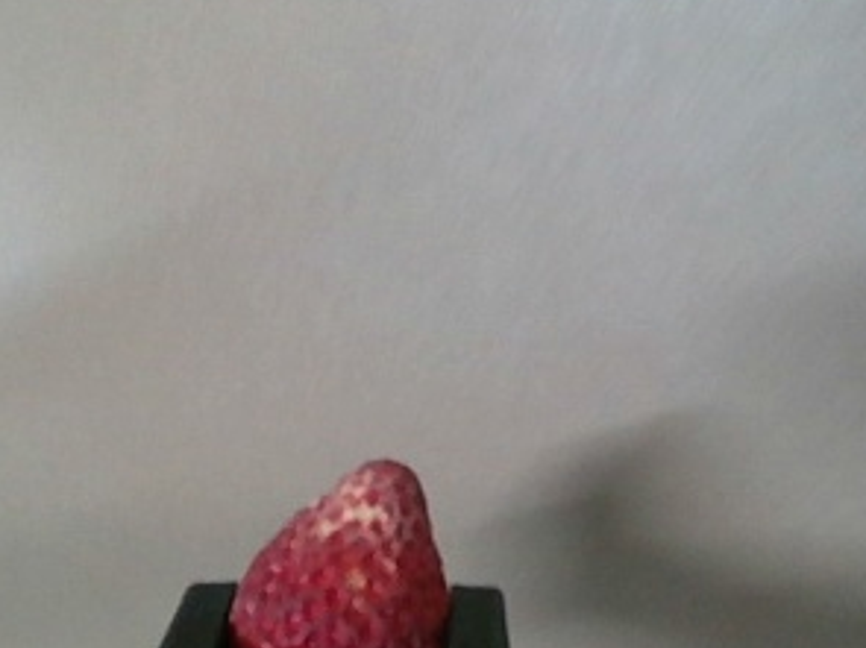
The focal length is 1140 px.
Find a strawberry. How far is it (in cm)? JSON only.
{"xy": [341, 605], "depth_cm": 14.1}
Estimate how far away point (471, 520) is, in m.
0.208
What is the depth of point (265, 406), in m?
0.228
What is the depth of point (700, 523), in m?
0.188
